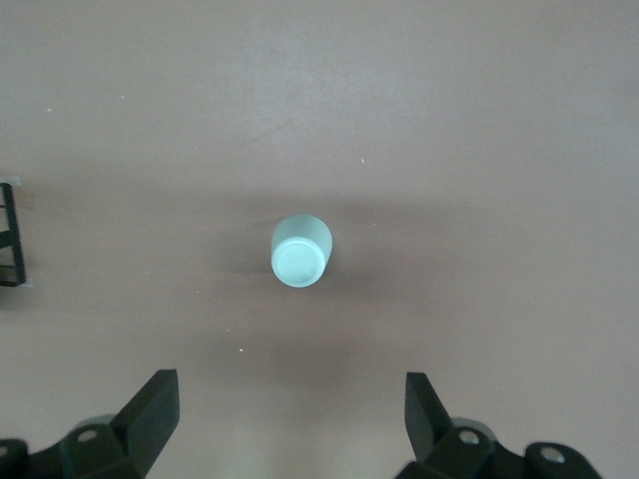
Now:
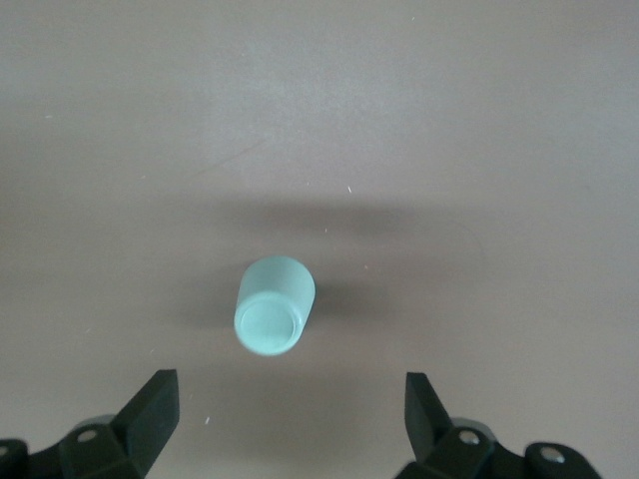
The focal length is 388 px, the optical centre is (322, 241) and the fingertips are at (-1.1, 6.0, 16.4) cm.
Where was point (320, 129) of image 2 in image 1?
[340, 110]
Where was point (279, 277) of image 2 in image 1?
[306, 227]
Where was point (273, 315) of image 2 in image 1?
[302, 254]
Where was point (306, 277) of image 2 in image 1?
[327, 231]
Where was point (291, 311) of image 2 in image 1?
[316, 253]
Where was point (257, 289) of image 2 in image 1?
[289, 236]
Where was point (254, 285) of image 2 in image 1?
[286, 233]
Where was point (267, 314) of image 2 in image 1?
[297, 253]
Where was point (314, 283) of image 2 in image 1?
[332, 240]
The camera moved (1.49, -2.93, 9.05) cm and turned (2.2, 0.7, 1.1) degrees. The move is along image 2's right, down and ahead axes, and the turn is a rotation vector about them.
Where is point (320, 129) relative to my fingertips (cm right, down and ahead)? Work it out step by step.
Same point in image 1: (340, 110)
Lens distortion: small
Corrected for the turn = (340, 110) rotated by (-2.2, -0.7, -1.1) degrees = (333, 126)
Parallax in x = 333 - 320 = 13 px
Pixels from centre = 333 - 322 = 11 px
Depth = (focal length * move right - pixels from centre * move ahead) / parallax = (388 * 1.49 - 11 * 9.05) / 13 = (578.12 - 99.55) / 13 = 478.57 / 13 = 36.8 cm
Right of the camera = (x - centre x) * depth / focal length = (320 - 322) * 36.8 / 388 = -0.2 cm
Down from the camera = (y - centre y) * depth / focal length = (129 - 241) * 36.8 / 388 = -10.6 cm
From the fingertips = (right, down, depth) - fingertips = (-0.2, -10.6, 36.8) - (-1.1, 6.0, 16.4) = (0.9, -16.6, 20.4) cm
If I closed now, would that point be between the fingertips? no
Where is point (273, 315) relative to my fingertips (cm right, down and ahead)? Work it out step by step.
Same point in image 1: (302, 254)
Lens distortion: small
Corrected for the turn = (302, 254) rotated by (-2.2, -0.7, -1.1) degrees = (298, 269)
Parallax in y = 269 - 315 = -46 px
Pixels from centre = 269 - 241 = 28 px
Depth = (focal length * move down - pixels from centre * move ahead) / parallax = (388 * (-2.93) - 28 * 9.05) / (-46) = (-1136.84 - 253.4) / (-46) = -1390.24 / (-46) = 30.2 cm
Right of the camera = (x - centre x) * depth / focal length = (273 - 322) * 30.2 / 388 = -3.8 cm
Down from the camera = (y - centre y) * depth / focal length = (315 - 241) * 30.2 / 388 = 5.8 cm
From the fingertips = (right, down, depth) - fingertips = (-3.8, 5.8, 30.2) - (-1.1, 6.0, 16.4) = (-2.7, -0.2, 13.8) cm
If I closed now, would that point be between the fingertips? no
